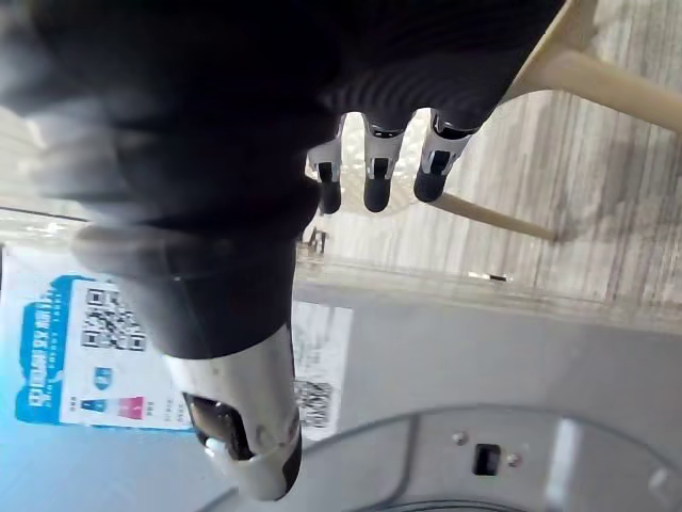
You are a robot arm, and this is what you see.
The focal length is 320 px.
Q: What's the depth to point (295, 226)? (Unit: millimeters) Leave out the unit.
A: 60
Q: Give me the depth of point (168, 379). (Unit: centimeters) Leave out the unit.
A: 15.6
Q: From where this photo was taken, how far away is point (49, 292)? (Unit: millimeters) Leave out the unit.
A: 146
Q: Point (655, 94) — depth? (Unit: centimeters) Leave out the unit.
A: 23.4
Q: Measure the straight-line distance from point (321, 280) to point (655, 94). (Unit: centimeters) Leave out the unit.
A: 28.9
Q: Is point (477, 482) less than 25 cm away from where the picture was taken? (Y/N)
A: Y
